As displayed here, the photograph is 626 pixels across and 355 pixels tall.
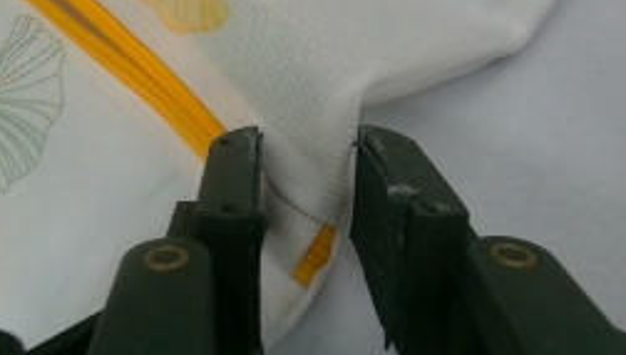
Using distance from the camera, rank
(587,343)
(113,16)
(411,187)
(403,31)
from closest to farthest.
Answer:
(587,343), (411,187), (403,31), (113,16)

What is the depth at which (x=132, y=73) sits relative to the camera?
0.131 metres

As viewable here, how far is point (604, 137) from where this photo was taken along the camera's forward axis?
4.67 inches

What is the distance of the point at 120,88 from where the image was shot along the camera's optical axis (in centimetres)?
13.1

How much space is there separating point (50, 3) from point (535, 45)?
0.417 feet

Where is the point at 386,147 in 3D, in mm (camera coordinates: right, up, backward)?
(12, 5, -93)

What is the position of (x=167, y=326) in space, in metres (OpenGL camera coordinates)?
(-0.016, -0.017, -0.060)

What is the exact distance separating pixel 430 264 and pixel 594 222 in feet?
0.187

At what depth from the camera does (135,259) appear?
2.79 inches

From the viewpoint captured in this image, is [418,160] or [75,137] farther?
[75,137]

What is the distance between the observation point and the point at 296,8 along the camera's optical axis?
0.388 ft

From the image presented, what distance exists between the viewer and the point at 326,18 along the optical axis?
0.380 ft

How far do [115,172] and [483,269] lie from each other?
0.087 m

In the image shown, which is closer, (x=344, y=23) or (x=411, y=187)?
(x=411, y=187)

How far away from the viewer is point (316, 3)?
11.8 centimetres

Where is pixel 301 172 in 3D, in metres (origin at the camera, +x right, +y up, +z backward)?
(-0.002, 0.001, -0.108)

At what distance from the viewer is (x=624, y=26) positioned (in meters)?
0.123

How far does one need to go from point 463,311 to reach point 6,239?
108 millimetres

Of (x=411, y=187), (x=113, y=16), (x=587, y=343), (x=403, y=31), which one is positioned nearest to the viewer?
(x=587, y=343)

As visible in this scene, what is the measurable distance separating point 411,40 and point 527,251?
0.050 m

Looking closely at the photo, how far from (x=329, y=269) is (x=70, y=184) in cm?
6.8

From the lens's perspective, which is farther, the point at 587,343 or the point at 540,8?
the point at 540,8

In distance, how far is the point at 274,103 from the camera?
4.54 inches
